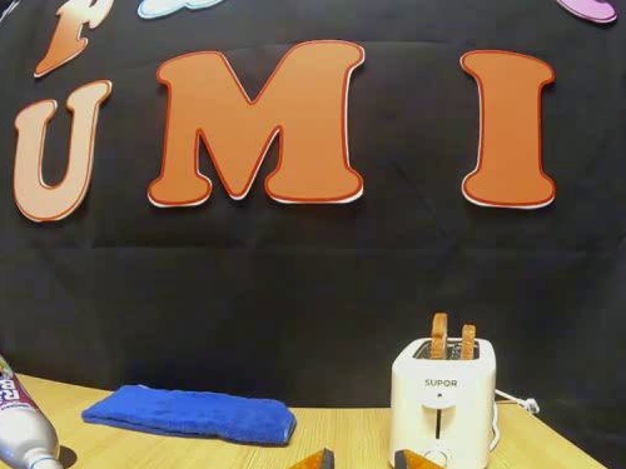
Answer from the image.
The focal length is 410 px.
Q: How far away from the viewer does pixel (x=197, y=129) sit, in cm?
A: Roughly 65.4 cm
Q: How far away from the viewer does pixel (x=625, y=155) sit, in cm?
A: Roughly 49.9 cm
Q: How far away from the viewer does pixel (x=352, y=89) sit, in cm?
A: Roughly 60.8 cm
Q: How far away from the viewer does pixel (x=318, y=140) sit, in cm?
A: Roughly 61.8 cm
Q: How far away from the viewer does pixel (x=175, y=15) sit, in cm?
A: Roughly 68.1 cm
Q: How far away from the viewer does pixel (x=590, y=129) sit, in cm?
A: Roughly 51.9 cm
